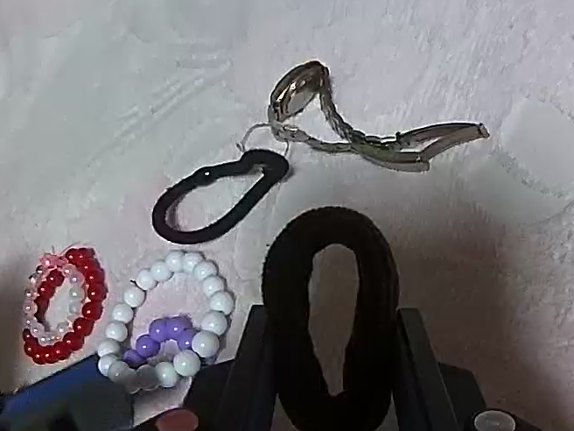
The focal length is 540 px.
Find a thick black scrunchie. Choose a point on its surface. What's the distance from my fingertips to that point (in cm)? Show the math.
Where the fingertips would meet: pixel (331, 328), depth ≈ 12.9 cm
Thick black scrunchie: pixel (345, 419), depth ≈ 10.7 cm
Forward = object depth − fingertip depth = 10.7 − 12.9 = -2.2 cm
Right of the fingertips ≈ 0.3 cm
Down from the fingertips ≈ 1.4 cm
Straight-line distance = √(forward² + right² + down²) = √((-2.2)² + 0.3² + 1.4²) = 2.6 cm
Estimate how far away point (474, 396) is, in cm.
8.6
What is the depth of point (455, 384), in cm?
9.0
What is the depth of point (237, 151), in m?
0.239
